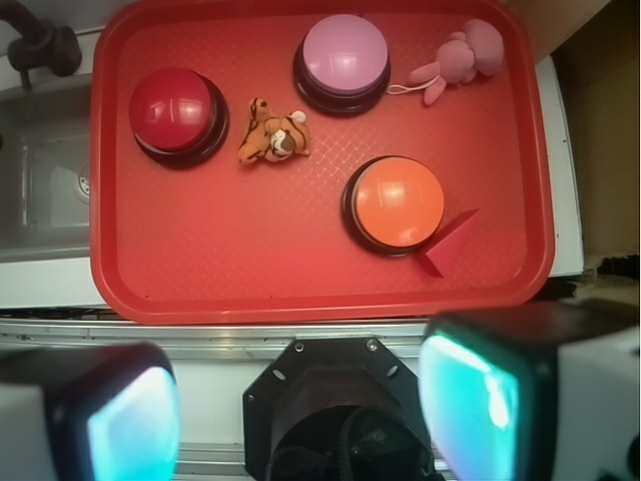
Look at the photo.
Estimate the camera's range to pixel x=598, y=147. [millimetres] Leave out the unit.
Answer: 284
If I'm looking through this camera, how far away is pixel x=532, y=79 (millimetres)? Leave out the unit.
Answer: 292
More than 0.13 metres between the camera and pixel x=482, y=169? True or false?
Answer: true
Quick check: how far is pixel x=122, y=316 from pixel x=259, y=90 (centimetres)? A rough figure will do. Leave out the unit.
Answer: 23
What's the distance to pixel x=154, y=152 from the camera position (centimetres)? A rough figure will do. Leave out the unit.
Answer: 28
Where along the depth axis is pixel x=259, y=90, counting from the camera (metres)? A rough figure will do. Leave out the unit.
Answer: 0.30
